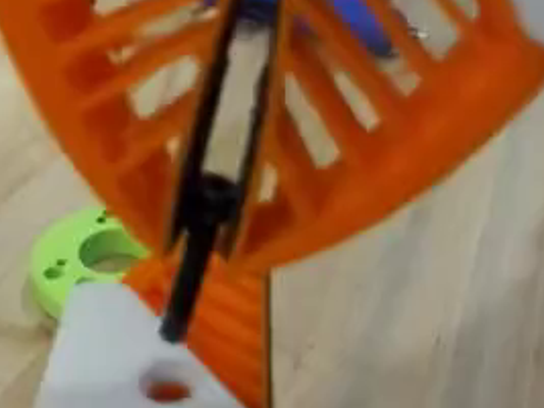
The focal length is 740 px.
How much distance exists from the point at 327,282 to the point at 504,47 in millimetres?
319

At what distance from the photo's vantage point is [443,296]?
417 millimetres

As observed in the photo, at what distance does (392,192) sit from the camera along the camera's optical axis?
125 millimetres

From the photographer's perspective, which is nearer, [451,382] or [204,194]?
[204,194]

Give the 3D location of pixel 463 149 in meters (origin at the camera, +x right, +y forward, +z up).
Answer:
(0.031, 0.120, 0.009)

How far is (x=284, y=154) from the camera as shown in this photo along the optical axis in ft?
0.417

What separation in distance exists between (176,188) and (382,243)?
33.2 centimetres

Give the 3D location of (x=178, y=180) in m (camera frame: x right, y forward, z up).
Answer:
(-0.016, 0.130, 0.004)

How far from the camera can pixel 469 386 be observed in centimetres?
36.7

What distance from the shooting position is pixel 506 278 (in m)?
0.433

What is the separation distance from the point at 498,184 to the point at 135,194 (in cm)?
41.9

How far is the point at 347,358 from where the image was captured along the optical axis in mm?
377

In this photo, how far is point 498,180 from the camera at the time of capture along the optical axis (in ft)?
1.684

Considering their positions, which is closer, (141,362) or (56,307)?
(141,362)

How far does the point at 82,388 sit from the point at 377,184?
0.057 m

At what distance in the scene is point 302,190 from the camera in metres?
0.128

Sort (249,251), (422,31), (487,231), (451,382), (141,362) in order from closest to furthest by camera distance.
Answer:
(141,362), (249,251), (451,382), (487,231), (422,31)
